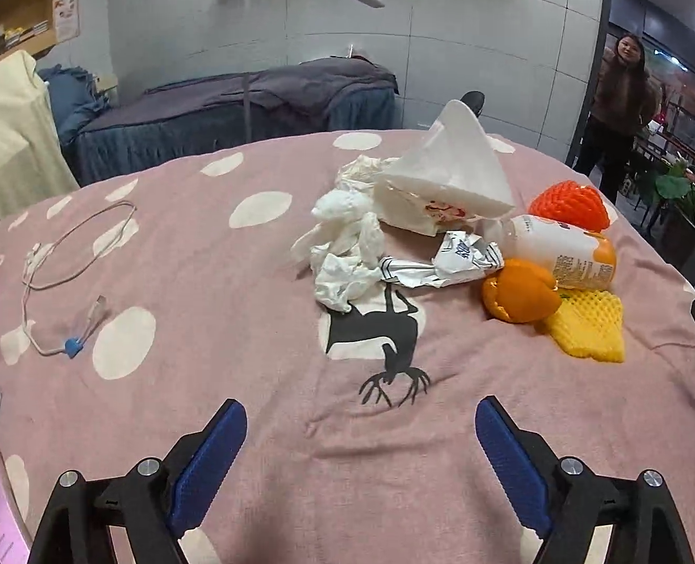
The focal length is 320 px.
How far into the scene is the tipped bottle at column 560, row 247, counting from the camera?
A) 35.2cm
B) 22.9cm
B) 22.9cm
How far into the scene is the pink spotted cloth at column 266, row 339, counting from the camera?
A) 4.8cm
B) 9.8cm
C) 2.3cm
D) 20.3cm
D) 20.3cm
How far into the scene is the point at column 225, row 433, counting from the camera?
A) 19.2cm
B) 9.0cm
B) 9.0cm
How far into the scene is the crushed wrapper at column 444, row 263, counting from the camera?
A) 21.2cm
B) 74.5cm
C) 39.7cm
A) 21.2cm
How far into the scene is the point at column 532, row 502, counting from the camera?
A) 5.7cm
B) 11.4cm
A) 5.7cm
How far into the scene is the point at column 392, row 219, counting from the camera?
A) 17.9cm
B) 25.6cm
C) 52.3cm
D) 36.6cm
B) 25.6cm
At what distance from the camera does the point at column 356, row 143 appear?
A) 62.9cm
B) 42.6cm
B) 42.6cm
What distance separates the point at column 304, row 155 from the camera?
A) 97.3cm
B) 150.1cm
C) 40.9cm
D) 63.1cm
C) 40.9cm
